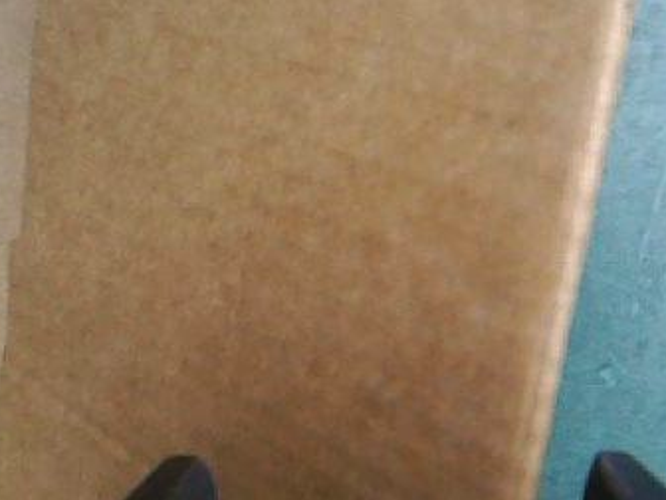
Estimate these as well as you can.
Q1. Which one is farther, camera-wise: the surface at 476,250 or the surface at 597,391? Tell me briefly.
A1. The surface at 597,391.

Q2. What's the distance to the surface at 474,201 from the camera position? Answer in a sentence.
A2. I'd estimate 10.7cm.

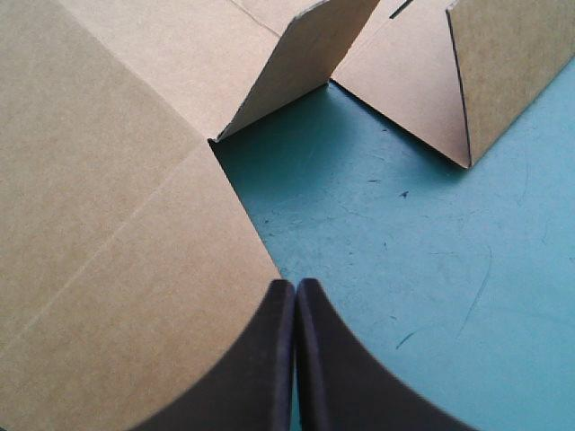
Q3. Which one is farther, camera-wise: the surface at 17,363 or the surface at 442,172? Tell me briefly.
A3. The surface at 442,172.

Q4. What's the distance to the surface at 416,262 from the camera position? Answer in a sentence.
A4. I'd estimate 24.1cm.

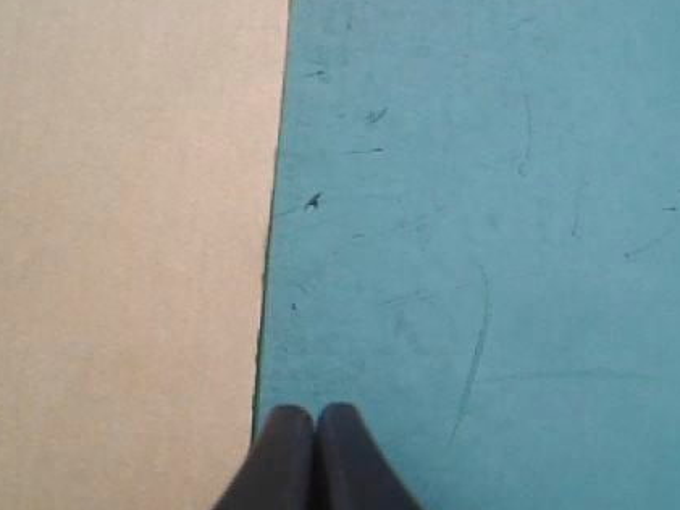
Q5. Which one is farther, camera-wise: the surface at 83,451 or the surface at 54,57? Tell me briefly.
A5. The surface at 54,57.

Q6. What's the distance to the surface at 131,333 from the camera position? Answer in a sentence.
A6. I'd estimate 21.8cm.

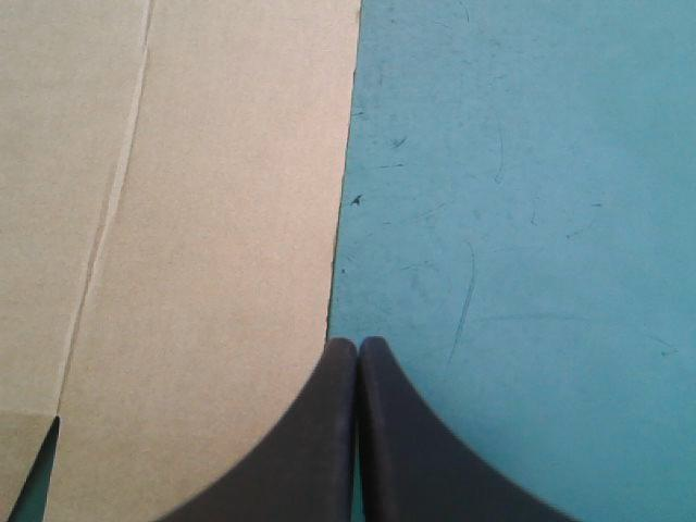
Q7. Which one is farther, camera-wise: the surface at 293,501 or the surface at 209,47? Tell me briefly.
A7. The surface at 209,47.

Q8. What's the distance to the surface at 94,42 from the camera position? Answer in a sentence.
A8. I'd estimate 25.6cm.

